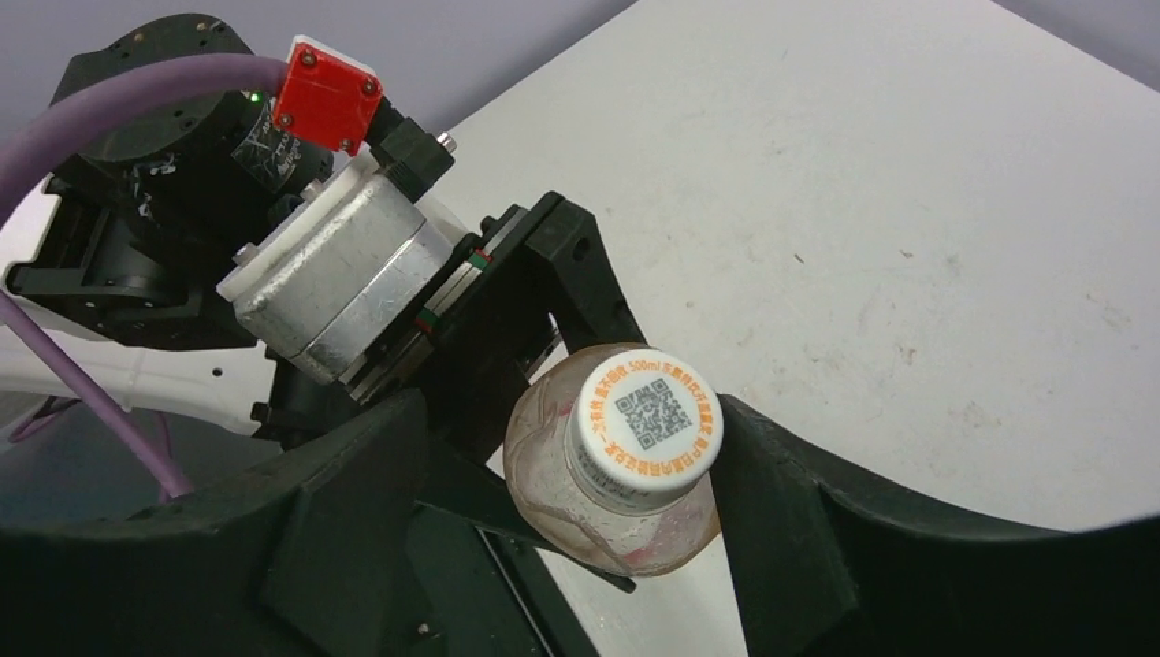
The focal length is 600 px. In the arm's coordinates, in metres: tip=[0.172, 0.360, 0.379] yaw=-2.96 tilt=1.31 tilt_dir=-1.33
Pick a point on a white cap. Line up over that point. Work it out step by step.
White cap: at (646, 430)
Going straight down, the gripper lands at: (573, 412)
Offset right in the image ≈ 0.023 m
Offset up in the image ≈ -0.016 m
Image right, in the arm's axes = (cos(yaw), sin(yaw)) = (cos(-2.96), sin(-2.96)) = (-0.984, -0.181)
Image up, in the arm's axes = (-sin(yaw), cos(yaw)) = (0.181, -0.984)
Move = offset right × image right + offset up × image up = 0.023 × (-0.984, -0.181) + (-0.016) × (0.181, -0.984) = (-0.026, 0.012) m
Goal = tip + move = (0.172, 0.360) + (-0.026, 0.012) = (0.146, 0.372) m
Length of the move = √((-0.026)² + 0.012²) = 0.029 m
Lined up to begin with (within 0.02 m)? 0.029 ≥ 0.02, so no
